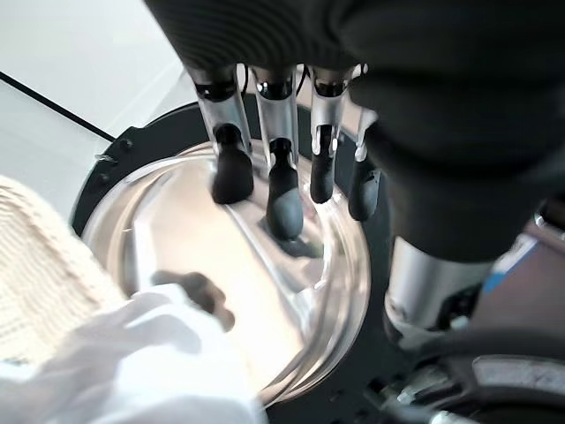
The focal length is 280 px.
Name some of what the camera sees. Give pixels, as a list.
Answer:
- white cloth (133, 362)

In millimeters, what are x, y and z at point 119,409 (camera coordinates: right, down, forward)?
(-76, 82, 126)

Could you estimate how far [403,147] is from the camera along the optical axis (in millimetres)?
61

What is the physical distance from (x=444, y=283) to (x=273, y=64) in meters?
0.076

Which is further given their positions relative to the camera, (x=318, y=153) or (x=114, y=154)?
(x=114, y=154)

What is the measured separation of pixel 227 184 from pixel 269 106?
4.1 centimetres

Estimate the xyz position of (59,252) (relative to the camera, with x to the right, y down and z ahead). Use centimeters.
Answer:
(-18.7, 2.0, 22.9)

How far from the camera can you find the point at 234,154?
131 millimetres

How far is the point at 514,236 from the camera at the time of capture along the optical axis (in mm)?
65

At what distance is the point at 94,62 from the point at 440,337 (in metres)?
1.335

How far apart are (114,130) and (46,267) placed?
1017mm

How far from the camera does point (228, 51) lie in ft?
0.251

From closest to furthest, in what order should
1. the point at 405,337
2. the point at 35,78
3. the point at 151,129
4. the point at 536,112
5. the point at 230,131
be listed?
1. the point at 536,112
2. the point at 405,337
3. the point at 230,131
4. the point at 151,129
5. the point at 35,78

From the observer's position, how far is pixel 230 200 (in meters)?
0.135

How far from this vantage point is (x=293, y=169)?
150 millimetres

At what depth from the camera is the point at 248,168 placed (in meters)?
0.133

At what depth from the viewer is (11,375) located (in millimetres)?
144

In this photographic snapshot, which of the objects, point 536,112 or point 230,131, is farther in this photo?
point 230,131
